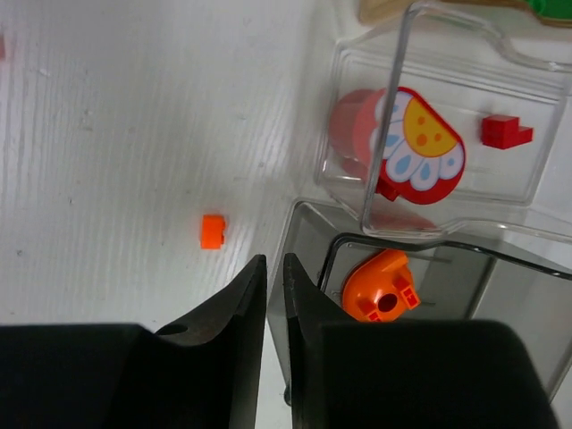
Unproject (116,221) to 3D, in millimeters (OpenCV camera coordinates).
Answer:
(-83, 2, 171)

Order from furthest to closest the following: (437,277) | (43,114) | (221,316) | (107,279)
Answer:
1. (437,277)
2. (107,279)
3. (43,114)
4. (221,316)

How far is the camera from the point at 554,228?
0.244 meters

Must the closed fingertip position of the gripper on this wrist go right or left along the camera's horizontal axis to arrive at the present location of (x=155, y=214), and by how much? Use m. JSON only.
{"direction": "left", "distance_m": 0.060}

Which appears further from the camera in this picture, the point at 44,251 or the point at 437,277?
the point at 437,277

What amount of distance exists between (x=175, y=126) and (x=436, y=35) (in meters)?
0.140

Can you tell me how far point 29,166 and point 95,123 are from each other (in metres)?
0.034

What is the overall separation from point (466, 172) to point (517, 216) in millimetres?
57

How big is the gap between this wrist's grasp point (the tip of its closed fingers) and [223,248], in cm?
4.9

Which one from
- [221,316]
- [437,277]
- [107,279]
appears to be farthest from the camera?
[437,277]

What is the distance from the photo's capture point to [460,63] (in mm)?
189

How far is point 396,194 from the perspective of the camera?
170 millimetres

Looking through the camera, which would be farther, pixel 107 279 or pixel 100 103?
pixel 107 279

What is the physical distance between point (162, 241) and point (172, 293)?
0.100 ft

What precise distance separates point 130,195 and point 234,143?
5.6 centimetres

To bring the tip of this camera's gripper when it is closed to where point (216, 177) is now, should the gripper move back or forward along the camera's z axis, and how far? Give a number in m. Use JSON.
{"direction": "forward", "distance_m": 0.027}

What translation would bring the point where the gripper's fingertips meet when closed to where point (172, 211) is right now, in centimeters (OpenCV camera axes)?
(-5.2, -2.2, 2.7)

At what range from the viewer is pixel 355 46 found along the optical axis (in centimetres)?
17.3

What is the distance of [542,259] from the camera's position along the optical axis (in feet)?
0.810

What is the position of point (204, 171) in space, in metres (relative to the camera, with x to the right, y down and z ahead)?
(-0.041, -0.023, 0.174)

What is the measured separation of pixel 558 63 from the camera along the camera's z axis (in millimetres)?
204

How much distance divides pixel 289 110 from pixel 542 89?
0.155 metres

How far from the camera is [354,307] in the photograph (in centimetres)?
20.8

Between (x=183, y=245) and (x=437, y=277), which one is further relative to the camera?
(x=437, y=277)

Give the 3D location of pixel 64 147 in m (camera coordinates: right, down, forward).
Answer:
(-0.099, -0.031, 0.155)

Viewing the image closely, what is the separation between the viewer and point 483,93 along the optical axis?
0.649 ft

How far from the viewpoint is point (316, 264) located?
8.08 inches
